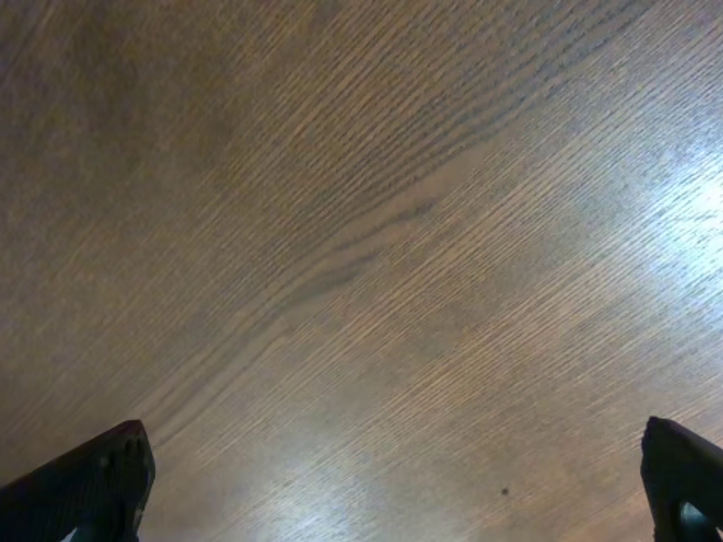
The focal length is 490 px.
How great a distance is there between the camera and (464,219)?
0.226 meters

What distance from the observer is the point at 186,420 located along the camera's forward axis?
0.960 feet

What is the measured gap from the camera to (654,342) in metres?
0.245

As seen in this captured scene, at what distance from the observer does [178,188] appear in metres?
0.233

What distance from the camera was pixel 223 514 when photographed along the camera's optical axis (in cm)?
32.3

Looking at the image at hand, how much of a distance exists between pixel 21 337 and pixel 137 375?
0.214 ft

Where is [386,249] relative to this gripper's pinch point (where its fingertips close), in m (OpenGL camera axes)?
(0.008, 0.045, -0.141)

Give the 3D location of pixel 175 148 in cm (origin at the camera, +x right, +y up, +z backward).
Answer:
(-8.4, 5.6, -22.5)

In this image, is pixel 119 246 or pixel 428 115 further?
pixel 119 246

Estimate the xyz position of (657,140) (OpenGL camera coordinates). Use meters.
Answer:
(0.129, 0.057, -0.204)

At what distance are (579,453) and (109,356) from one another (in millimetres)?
274

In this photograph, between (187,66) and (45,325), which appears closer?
(187,66)

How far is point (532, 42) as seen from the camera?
19.3 cm

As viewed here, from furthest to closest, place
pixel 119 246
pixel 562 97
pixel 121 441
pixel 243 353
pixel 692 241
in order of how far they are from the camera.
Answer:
pixel 243 353
pixel 119 246
pixel 692 241
pixel 562 97
pixel 121 441

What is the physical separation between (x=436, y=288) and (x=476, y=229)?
0.036 m

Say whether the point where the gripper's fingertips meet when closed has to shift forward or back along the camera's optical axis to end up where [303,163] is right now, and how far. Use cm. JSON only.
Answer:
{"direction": "forward", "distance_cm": 12.8}

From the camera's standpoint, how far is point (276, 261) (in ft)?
0.801

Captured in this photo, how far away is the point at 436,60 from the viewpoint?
20.0 centimetres

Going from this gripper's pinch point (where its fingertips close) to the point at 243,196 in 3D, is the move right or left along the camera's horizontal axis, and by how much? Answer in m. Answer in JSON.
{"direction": "left", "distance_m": 0.060}

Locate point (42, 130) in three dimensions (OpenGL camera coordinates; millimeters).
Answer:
(-144, 64, -227)

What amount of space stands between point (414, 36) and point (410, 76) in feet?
0.049

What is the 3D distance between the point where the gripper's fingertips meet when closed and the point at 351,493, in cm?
23.6

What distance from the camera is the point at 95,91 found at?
0.218 meters

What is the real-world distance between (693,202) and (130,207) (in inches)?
10.36

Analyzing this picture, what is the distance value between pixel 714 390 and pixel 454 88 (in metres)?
0.215

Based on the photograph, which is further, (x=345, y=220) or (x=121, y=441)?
(x=345, y=220)

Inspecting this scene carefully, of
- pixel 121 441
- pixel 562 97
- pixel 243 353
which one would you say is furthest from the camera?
pixel 243 353
